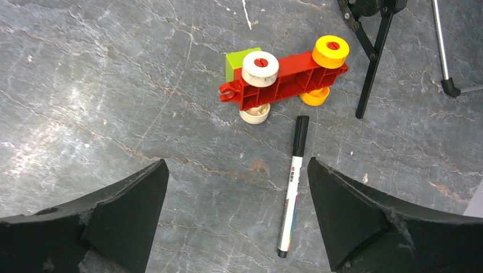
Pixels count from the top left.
Looking through the camera, which side of the marker at (x=302, y=119) does the thin metal rod at (x=438, y=23) not sit on, left or right?
left
Poking the thin metal rod at (x=438, y=23) so it drifts toward the marker at (x=302, y=119): right or left side, as the camera sees it?
right
Turn the image a quarter turn anticlockwise: which of the marker at (x=302, y=119) or the thin metal rod at (x=438, y=23) is then nearer the right-hand edge?
the marker
